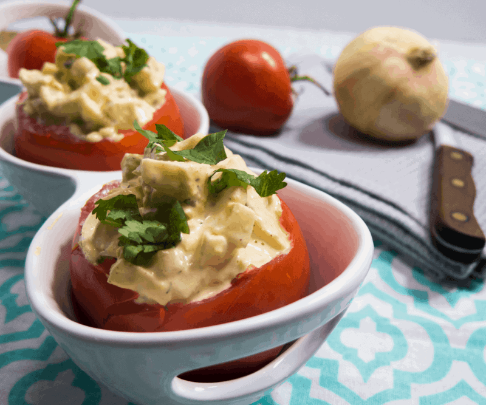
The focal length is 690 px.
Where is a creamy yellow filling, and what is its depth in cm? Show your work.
Location: (209, 223)
Edges: (81, 237), (278, 223)
Span in pixels = √((278 − 81)² + (237 − 223)²) = 197 px
Actual span ≈ 6.6 cm
Distance from the camera = focal length × actual span ÷ span in pixels = 690 × 6.6 ÷ 197 = 23.1 cm
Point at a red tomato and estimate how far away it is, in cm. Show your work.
Location: (195, 314)
Edges: (73, 296), (307, 292)
Span in pixels = √((307 − 73)² + (296 − 292)²) = 234 px
Actual span ≈ 7.9 cm
Distance from the camera = focal length × actual span ÷ span in pixels = 690 × 7.9 ÷ 234 = 23.3 cm
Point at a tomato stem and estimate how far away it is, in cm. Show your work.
Location: (306, 78)
Edges: (288, 70), (330, 93)
Span in pixels = √((330 − 288)² + (93 − 70)²) = 48 px
Actual span ≈ 3.4 cm
Distance from the camera = focal length × actual span ÷ span in pixels = 690 × 3.4 ÷ 48 = 48.9 cm
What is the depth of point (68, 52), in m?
0.335
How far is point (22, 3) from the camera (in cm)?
52.9
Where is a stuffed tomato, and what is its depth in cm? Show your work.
Location: (194, 248)
Edges: (71, 260), (297, 226)
Span in pixels = √((297 − 71)² + (260 − 226)²) = 229 px
Actual span ≈ 7.7 cm
Distance from the camera = focal length × actual span ÷ span in pixels = 690 × 7.7 ÷ 229 = 23.2 cm
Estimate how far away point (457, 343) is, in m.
0.316
